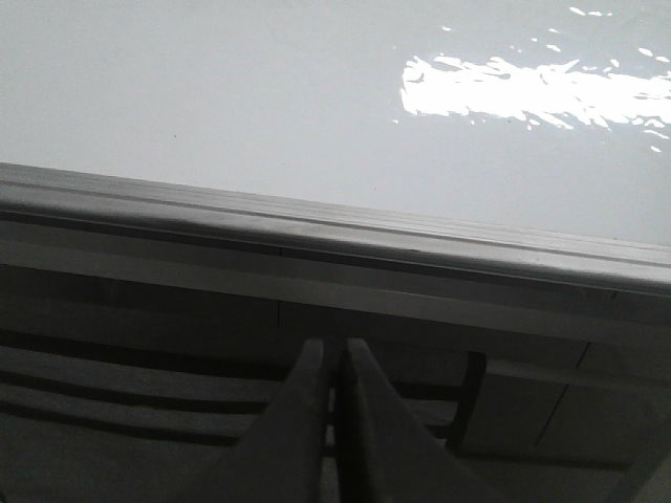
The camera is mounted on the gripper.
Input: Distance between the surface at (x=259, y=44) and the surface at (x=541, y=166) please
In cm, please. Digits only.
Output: 14.7
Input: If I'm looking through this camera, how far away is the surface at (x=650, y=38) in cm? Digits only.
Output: 25.0
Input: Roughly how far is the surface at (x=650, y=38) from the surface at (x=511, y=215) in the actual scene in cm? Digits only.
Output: 11.1
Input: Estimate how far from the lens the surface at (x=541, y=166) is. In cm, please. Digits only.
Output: 24.2
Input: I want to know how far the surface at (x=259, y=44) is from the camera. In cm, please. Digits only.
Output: 25.4
